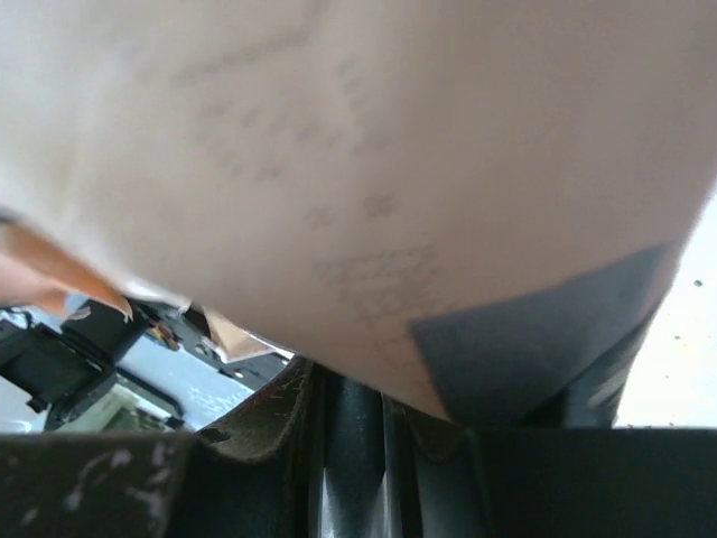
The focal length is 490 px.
**Question:** Estimate depth: point column 644, row 506.
**Answer:** In this image, the depth of point column 644, row 506 is roughly 3.0cm.

**Question:** Estimate the distance between the camera and point column 199, row 364.
**Answer:** The camera is separated from point column 199, row 364 by 57.7cm.

**Question:** Camera-to-point column 213, row 451 range?
**Answer:** From where the picture was taken, point column 213, row 451 is about 3.8cm away.

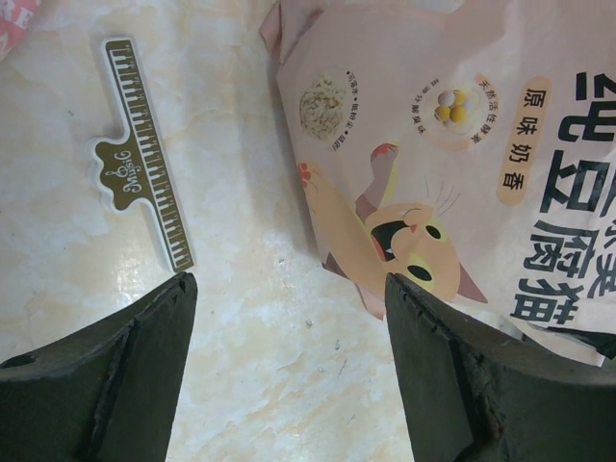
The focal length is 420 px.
**Question:** Estimate depth: point column 20, row 142.
**Answer:** In this image, the depth of point column 20, row 142 is roughly 22.8cm.

**Question:** Estimate the distance between the camera and point column 291, row 355.
**Answer:** The camera is separated from point column 291, row 355 by 34.4cm.

**Question:** Camera-to-point column 315, row 107 range?
**Answer:** From where the picture was taken, point column 315, row 107 is about 24.4cm away.

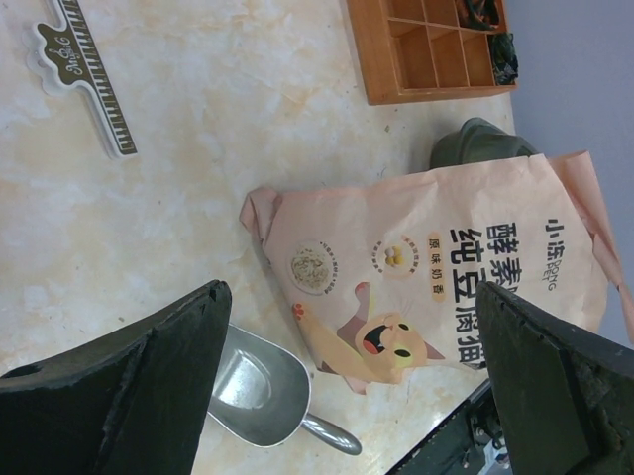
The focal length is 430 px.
**Question:** Estimate depth: point column 259, row 44.
**Answer:** In this image, the depth of point column 259, row 44 is roughly 42.9cm.

**Question:** Estimate the distance between the camera and point column 589, row 185.
**Answer:** The camera is separated from point column 589, row 185 by 29.9cm.

**Question:** Camera-to-point column 542, row 281 range?
**Answer:** From where the picture was taken, point column 542, row 281 is about 32.1cm away.

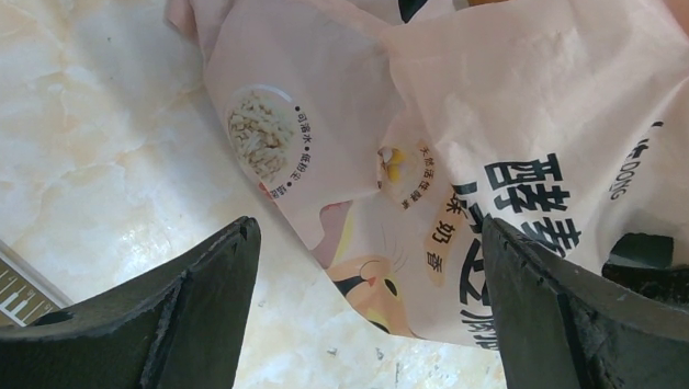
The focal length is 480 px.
**Question:** Estimate depth: point column 250, row 267.
**Answer:** In this image, the depth of point column 250, row 267 is roughly 14.4cm.

**Question:** Estimate the distance between the camera and point column 658, row 351.
**Answer:** The camera is separated from point column 658, row 351 by 5.8cm.

**Question:** Camera-to-point column 136, row 229 range?
**Answer:** From where the picture was taken, point column 136, row 229 is about 23.7cm away.

